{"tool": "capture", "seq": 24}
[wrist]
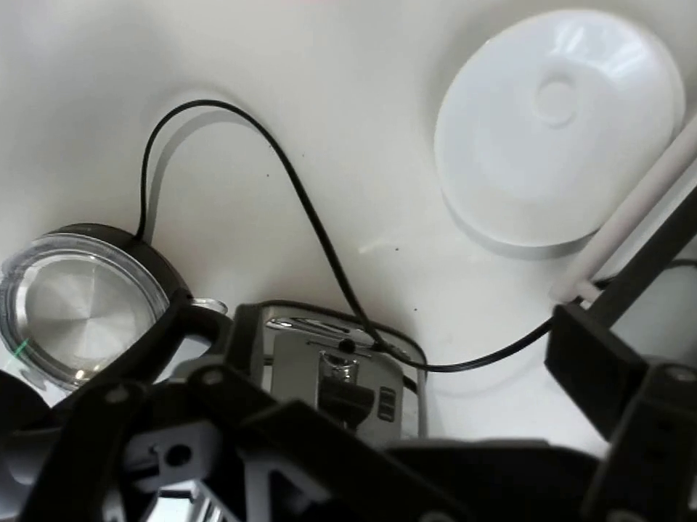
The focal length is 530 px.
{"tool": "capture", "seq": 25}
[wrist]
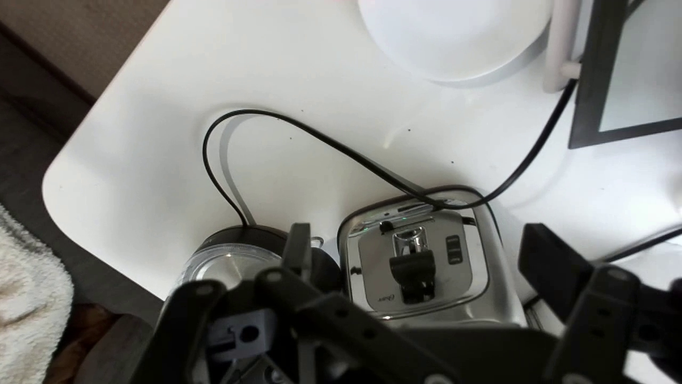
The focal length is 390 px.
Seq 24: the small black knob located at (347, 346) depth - 44.3 centimeters
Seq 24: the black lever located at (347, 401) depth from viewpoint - 35.8 centimeters
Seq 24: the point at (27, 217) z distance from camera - 45.7 centimeters
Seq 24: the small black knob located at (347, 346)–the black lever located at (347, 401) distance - 8.8 centimeters
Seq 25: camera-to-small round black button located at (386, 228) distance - 40.9 centimeters
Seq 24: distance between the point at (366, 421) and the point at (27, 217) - 34.5 centimeters
